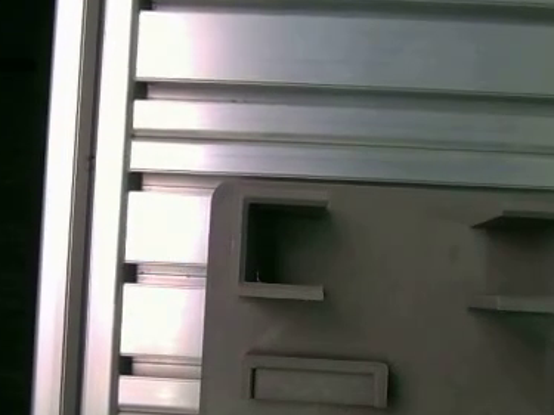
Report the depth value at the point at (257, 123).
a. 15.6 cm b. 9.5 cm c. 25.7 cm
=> c
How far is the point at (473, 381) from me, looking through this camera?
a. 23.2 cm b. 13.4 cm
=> a
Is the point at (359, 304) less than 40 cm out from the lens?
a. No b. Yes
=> b
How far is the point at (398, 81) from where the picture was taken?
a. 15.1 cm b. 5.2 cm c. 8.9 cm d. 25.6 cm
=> d
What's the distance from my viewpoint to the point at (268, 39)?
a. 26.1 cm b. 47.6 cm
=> a
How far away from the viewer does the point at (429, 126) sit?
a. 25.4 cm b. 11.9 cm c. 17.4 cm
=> a
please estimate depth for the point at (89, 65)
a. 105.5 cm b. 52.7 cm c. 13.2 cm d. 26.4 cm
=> d
